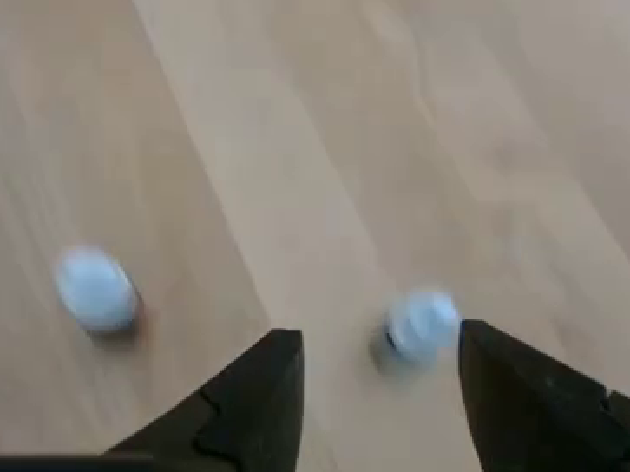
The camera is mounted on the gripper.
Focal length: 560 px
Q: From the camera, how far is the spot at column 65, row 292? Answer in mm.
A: 141 millimetres
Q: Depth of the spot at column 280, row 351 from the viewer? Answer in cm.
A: 8.7 centimetres
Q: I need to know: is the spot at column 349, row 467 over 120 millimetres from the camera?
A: Yes
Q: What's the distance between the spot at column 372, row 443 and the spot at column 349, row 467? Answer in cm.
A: 1.0 centimetres
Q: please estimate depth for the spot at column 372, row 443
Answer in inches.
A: 6.7 inches
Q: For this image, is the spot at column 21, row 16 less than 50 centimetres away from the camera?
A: Yes
